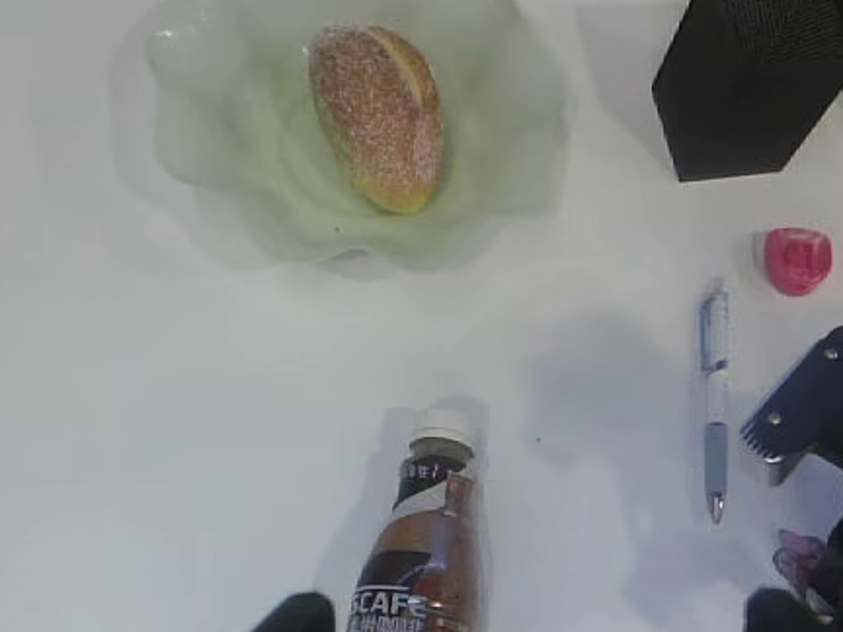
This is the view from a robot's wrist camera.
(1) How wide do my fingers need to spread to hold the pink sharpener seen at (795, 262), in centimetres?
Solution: Just about 3.8cm.
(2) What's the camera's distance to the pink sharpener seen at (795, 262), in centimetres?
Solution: It's about 56.9cm away.
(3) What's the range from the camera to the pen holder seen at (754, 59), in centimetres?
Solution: 49.5cm.
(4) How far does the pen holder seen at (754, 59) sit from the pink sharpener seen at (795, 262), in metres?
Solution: I'd say 0.126m.
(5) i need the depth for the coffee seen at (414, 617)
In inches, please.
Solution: Close to 16.5in.
